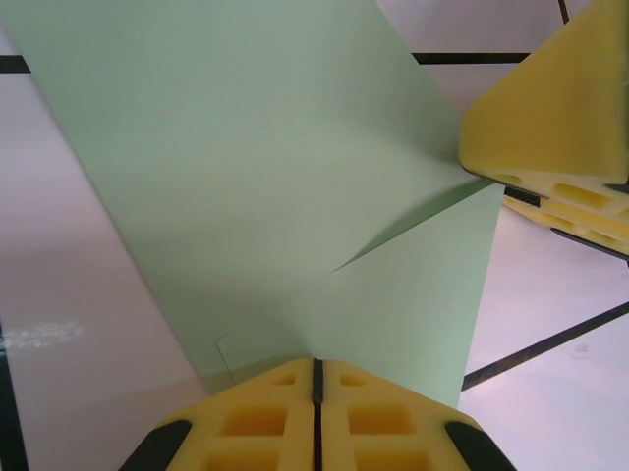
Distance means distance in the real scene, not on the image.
d(the spot at pixel (38,340), the spot at pixel (514,402)): 13.0 centimeters.
the spot at pixel (100,313) camera distance: 8.2 centimeters.
the spot at pixel (527,291) distance from the spot at pixel (33,317): 13.7 centimeters.
depth to the spot at pixel (448,265): 11.7 centimeters.
the spot at pixel (38,340)/the spot at pixel (514,402) farther from lens: The spot at pixel (514,402).
depth to the spot at pixel (33,317): 7.7 centimeters.
